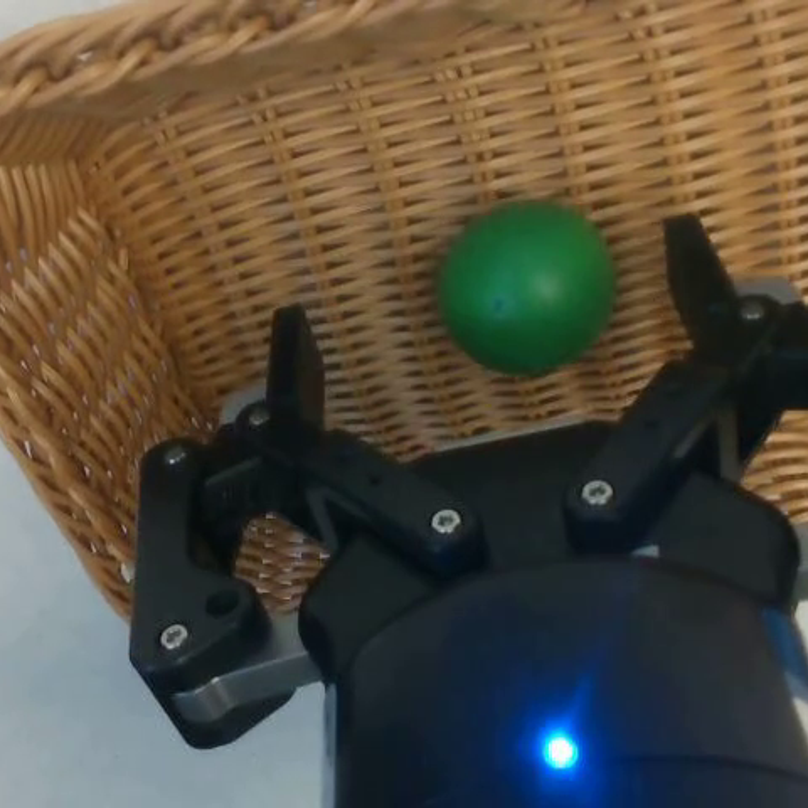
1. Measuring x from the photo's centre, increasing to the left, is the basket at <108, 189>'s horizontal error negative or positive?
Positive
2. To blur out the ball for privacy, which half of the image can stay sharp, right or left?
Left
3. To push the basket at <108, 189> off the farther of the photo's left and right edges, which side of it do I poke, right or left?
Left
